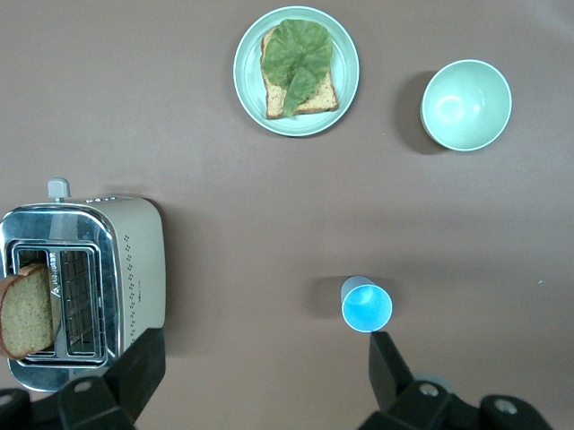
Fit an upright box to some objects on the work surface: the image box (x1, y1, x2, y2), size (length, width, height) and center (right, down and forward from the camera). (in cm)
1. mint green bowl: [421, 59, 512, 151]; [13.0, 12.7, 4.5]; [27.9, -17.2, 55.1] cm

